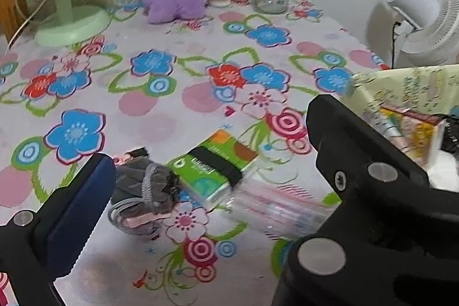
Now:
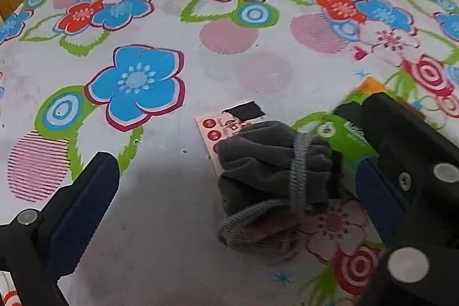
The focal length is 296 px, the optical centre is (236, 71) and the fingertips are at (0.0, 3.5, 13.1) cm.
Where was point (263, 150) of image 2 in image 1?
[131, 171]
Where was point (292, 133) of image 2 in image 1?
[148, 162]
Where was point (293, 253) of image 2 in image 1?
[156, 236]
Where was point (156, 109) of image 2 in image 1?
[87, 152]
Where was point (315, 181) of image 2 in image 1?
[155, 188]
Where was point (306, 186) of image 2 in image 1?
[151, 191]
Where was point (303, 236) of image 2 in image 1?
[163, 227]
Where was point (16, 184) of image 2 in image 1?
out of view
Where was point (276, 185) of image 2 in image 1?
[136, 190]
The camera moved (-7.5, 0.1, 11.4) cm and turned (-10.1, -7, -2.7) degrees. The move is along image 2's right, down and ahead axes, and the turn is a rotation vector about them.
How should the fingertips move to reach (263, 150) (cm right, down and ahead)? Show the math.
Match in image 1: (131, 171)
Lens distortion: too large to triangulate
Depth ≈ 13.4 cm
Right of the camera = (x − centre x) × depth / focal length = (263 − 236) × 13.4 / 296 = 1.2 cm
Down from the camera = (y − centre y) × depth / focal length = (150 − 71) × 13.4 / 296 = 3.6 cm
Offset = (right, down, depth) − fingertips = (1.2, 3.6, 13.4) − (0.0, 3.5, 13.1) = (1.2, 0.1, 0.3) cm
Between the fingers? yes
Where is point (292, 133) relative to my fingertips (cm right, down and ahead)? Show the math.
Match in image 1: (148, 162)
Lens distortion: too large to triangulate
Depth ≈ 13.7 cm
Right of the camera = (x − centre x) × depth / focal length = (292 − 236) × 13.7 / 296 = 2.6 cm
Down from the camera = (y − centre y) × depth / focal length = (133 − 71) × 13.7 / 296 = 2.9 cm
Offset = (right, down, depth) − fingertips = (2.6, 2.9, 13.7) − (0.0, 3.5, 13.1) = (2.6, -0.6, 0.6) cm
Between the fingers? maybe
